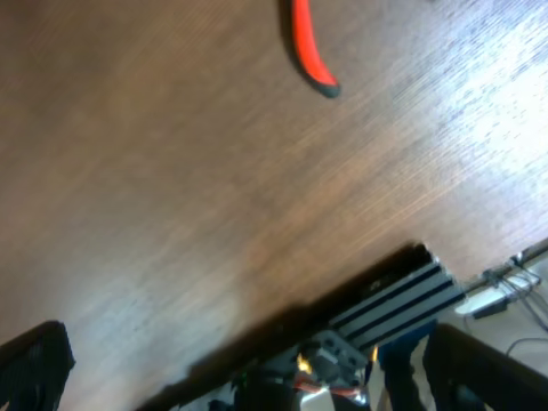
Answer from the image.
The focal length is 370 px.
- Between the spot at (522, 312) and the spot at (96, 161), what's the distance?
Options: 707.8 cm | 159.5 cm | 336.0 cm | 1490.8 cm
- 159.5 cm
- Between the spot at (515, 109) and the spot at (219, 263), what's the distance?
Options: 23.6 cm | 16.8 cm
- 23.6 cm
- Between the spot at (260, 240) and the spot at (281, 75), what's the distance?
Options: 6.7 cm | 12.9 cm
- 12.9 cm
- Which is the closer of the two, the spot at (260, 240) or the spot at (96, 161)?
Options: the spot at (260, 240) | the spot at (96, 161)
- the spot at (96, 161)
